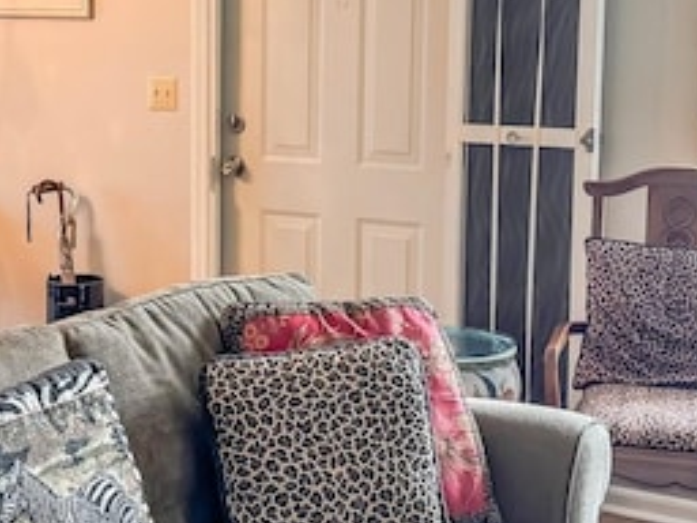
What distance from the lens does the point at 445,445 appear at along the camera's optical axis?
2.57 meters

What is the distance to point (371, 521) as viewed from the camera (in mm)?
2405

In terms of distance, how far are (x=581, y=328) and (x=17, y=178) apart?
2.27 meters

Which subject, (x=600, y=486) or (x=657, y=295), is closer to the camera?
(x=600, y=486)

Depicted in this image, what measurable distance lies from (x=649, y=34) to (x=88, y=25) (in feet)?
6.31

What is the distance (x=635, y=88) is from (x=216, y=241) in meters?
1.46

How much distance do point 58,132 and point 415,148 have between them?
53.7 inches

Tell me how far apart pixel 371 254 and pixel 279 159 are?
44 cm

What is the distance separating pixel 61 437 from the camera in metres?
2.06

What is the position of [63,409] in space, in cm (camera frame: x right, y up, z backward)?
(-43, -22, -209)

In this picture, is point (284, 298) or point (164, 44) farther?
point (164, 44)

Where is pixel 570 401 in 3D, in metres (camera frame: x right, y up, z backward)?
(0.59, -0.38, -3.93)

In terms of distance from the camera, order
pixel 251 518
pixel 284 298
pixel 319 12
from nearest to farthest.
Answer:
pixel 251 518 → pixel 284 298 → pixel 319 12

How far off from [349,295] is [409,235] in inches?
11.1

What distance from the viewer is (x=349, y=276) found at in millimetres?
4470

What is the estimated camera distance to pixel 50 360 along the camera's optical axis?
2250 millimetres

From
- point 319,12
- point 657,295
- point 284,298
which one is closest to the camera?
point 284,298

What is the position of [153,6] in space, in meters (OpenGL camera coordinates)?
(-0.65, 0.85, -4.62)

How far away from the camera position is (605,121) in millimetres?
3970

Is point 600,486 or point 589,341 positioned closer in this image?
point 600,486

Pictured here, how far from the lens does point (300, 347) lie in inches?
101

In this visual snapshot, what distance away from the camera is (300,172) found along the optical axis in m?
4.51

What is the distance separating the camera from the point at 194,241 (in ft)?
15.2
